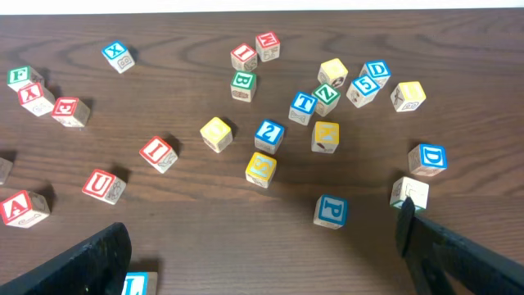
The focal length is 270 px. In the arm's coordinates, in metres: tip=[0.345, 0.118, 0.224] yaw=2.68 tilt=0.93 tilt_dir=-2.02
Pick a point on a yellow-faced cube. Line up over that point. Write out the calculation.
Yellow-faced cube: at (260, 168)
Going straight down, the gripper lands at: (262, 275)
Error right in the picture: about -0.002 m
Error up in the picture: about 0.115 m
Picture right, in the arm's axes = (cos(yaw), sin(yaw)) = (cos(2.68), sin(2.68)) = (-0.895, 0.445)
Picture up, in the arm's axes = (-sin(yaw), cos(yaw)) = (-0.445, -0.895)
Move = error right * picture right + error up * picture up = -0.002 * (-0.895, 0.445) + 0.115 * (-0.445, -0.895) = (-0.049, -0.104) m
Goal = tip + move = (0.345, 0.118) + (-0.049, -0.104) = (0.296, 0.014) m
Length of the move = sqrt((-0.049)^2 + (-0.104)^2) = 0.115 m
Lined up before the move (within 0.02 m)? 0.115 >= 0.02, so no
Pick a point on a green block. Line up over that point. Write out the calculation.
Green block: at (244, 78)
Going straight down, the gripper lands at: (262, 275)
Error right in the picture: about -0.026 m
Error up in the picture: about 0.253 m
Picture right, in the arm's axes = (cos(yaw), sin(yaw)) = (cos(2.68), sin(2.68)) = (-0.895, 0.445)
Picture up, in the arm's axes = (-sin(yaw), cos(yaw)) = (-0.445, -0.895)
Move = error right * picture right + error up * picture up = -0.026 * (-0.895, 0.445) + 0.253 * (-0.445, -0.895) = (-0.089, -0.238) m
Goal = tip + move = (0.345, 0.118) + (-0.089, -0.238) = (0.256, -0.120) m
Length of the move = sqrt((-0.089)^2 + (-0.238)^2) = 0.254 m
Lined up before the move (within 0.02 m)? 0.254 >= 0.02, so no
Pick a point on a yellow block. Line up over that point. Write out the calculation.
Yellow block: at (215, 130)
Going straight down, the gripper lands at: (262, 275)
Error right in the picture: about -0.060 m
Error up in the picture: about 0.166 m
Picture right, in the arm's axes = (cos(yaw), sin(yaw)) = (cos(2.68), sin(2.68)) = (-0.895, 0.445)
Picture up, in the arm's axes = (-sin(yaw), cos(yaw)) = (-0.445, -0.895)
Move = error right * picture right + error up * picture up = -0.060 * (-0.895, 0.445) + 0.166 * (-0.445, -0.895) = (-0.020, -0.175) m
Goal = tip + move = (0.345, 0.118) + (-0.020, -0.175) = (0.325, -0.057) m
Length of the move = sqrt((-0.020)^2 + (-0.175)^2) = 0.176 m
Lined up before the move (within 0.02 m)? 0.176 >= 0.02, so no
